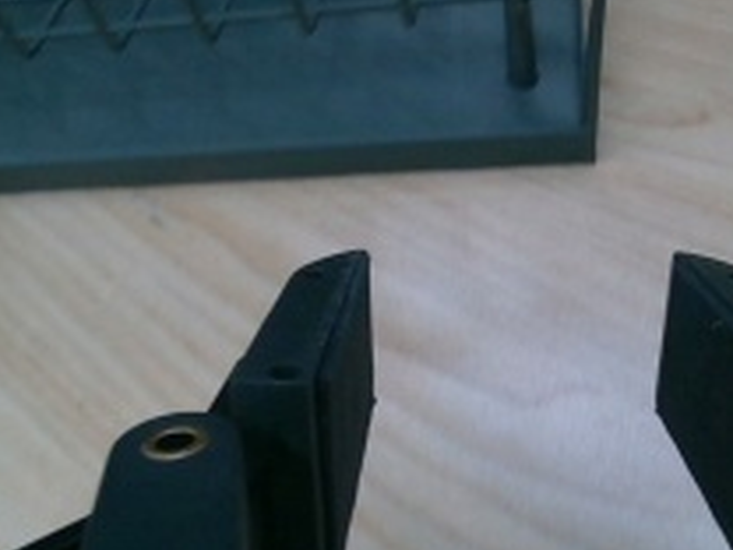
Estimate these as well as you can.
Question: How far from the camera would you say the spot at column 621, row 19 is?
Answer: About 25.1 centimetres.

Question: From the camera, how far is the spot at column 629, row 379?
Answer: About 17.4 centimetres.

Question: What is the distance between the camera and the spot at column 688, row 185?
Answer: About 20.4 centimetres.

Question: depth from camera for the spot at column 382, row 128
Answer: About 22.8 centimetres.

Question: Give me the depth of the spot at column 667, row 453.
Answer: About 16.2 centimetres.

